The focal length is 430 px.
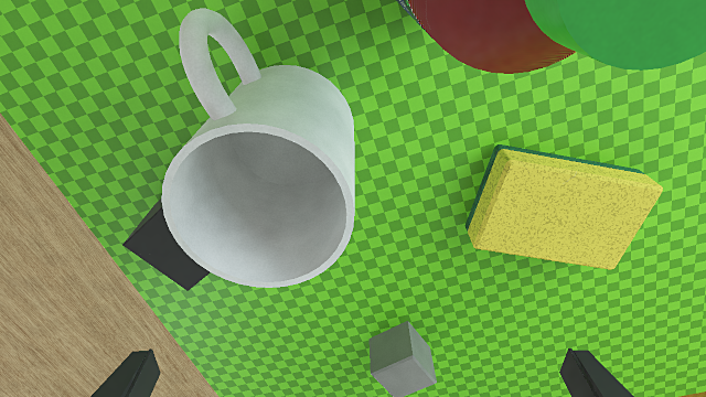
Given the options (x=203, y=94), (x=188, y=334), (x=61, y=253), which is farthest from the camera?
(x=61, y=253)

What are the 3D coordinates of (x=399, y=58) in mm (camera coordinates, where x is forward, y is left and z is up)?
(225, -25, 74)

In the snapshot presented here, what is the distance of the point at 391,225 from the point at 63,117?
7.97 inches

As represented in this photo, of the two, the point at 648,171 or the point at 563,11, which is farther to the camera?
the point at 648,171

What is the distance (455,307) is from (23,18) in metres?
0.31

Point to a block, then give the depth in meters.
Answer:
(402, 361), 0.292 meters

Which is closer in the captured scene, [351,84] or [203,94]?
[203,94]

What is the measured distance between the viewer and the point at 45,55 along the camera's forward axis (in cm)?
22.5

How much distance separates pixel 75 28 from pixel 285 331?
23.5cm

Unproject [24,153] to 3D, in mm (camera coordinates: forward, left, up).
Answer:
(979, 754, 103)

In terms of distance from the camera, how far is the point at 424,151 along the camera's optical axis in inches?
9.90

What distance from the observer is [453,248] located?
11.27 inches

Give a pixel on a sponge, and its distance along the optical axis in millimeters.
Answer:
(559, 207), 242 millimeters

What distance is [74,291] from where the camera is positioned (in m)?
1.18

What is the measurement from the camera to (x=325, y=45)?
0.729ft

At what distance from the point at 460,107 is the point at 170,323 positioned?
0.849 feet

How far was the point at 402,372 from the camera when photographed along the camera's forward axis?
29.6 cm

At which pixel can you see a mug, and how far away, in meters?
(260, 179), 0.254 meters

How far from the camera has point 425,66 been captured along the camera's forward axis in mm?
227

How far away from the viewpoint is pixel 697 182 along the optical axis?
0.26 m
